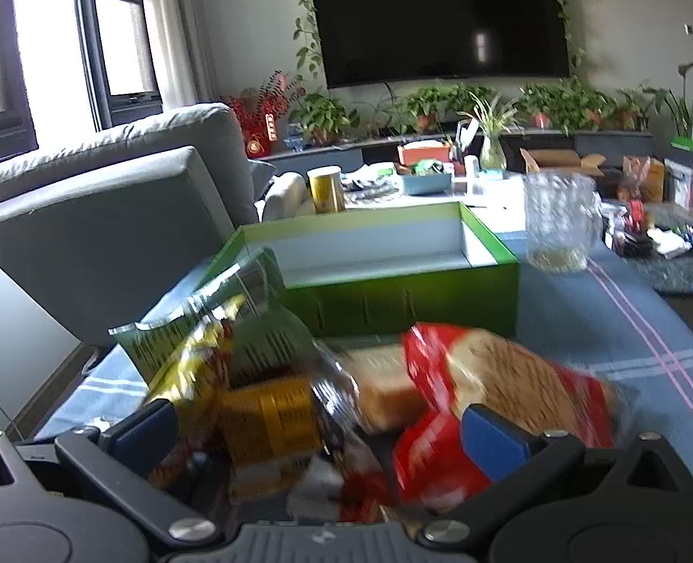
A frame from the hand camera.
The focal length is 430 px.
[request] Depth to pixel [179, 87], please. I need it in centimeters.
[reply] 208 cm
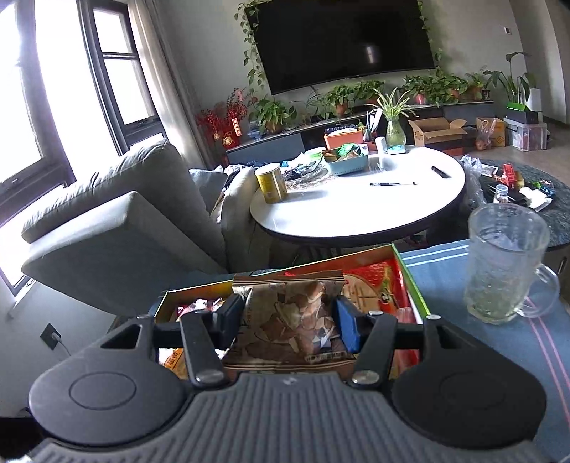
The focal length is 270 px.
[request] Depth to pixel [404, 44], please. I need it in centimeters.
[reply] 171 cm
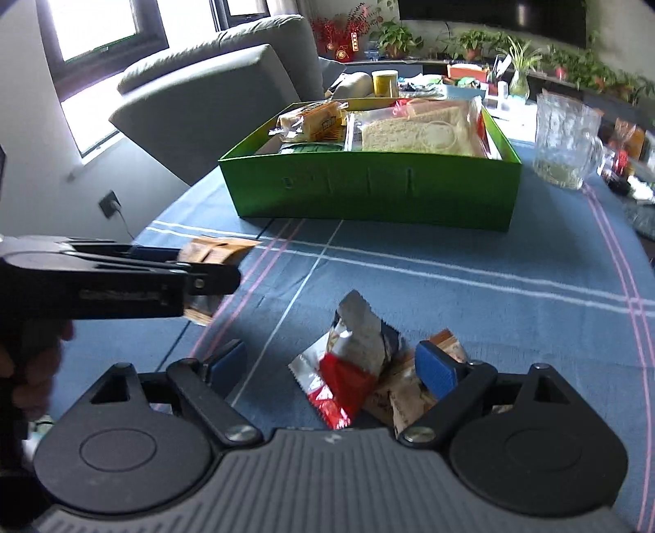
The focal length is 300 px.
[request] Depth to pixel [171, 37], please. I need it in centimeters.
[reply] 105 cm
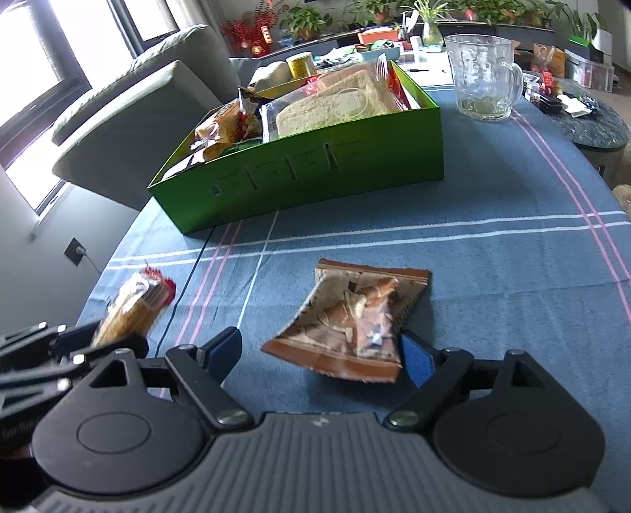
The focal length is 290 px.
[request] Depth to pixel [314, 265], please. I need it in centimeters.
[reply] 21 cm
